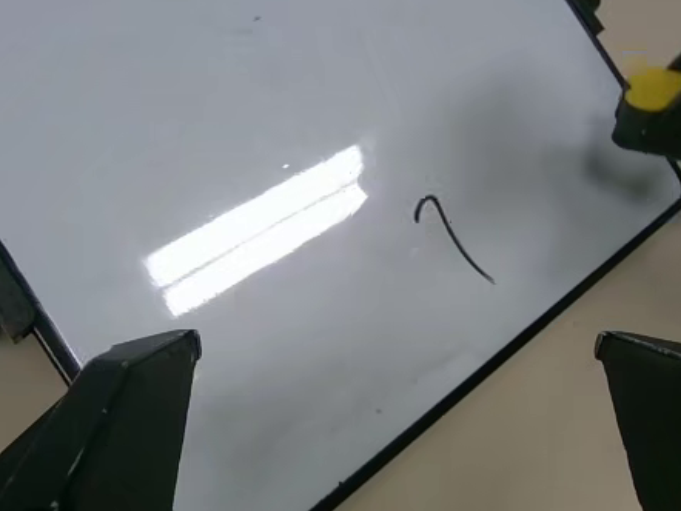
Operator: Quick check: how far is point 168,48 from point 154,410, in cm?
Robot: 16.4 cm
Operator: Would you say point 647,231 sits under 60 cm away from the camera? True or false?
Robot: true
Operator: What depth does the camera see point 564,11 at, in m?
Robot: 0.302 m
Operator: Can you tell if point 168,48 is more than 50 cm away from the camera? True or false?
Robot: false
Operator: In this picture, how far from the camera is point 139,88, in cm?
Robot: 20.5 cm
